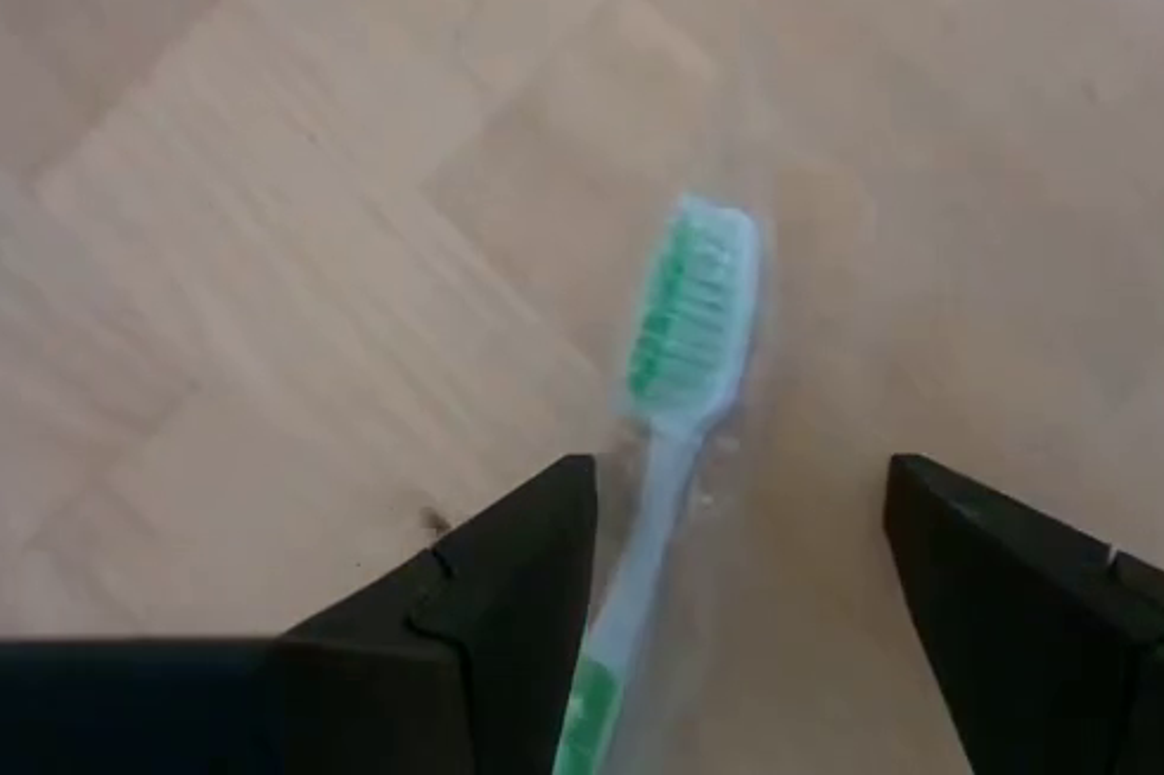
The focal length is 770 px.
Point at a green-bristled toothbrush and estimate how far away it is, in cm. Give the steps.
Pixel: (676, 349)
Endpoints: (618, 723), (717, 204)
Size in pixels = √((717 - 618)² + (723 - 204)²) = 528 px
True size ≈ 7.7 cm
Depth = focal length × true size / size in pixels = 770 × 7.7 / 528 = 11.2 cm
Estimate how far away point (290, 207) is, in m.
0.124
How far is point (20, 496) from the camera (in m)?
0.121
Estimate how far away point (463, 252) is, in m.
0.120
